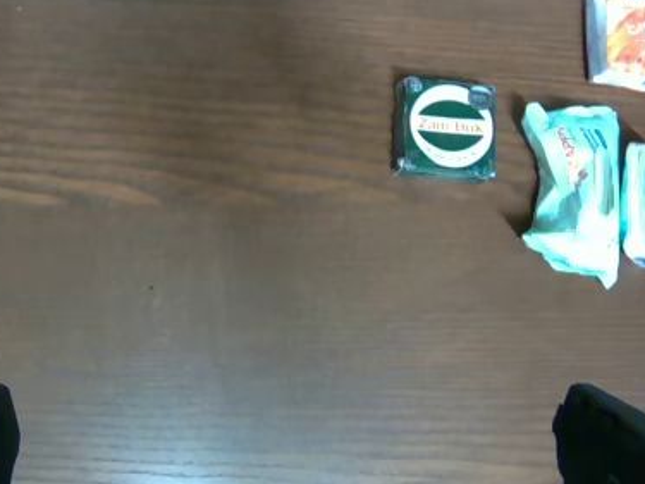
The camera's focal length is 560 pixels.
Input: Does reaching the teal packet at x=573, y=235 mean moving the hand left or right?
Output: right
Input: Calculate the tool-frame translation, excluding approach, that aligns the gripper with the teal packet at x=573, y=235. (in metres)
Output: right by 0.187, then down by 0.093
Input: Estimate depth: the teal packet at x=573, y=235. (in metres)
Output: 0.355
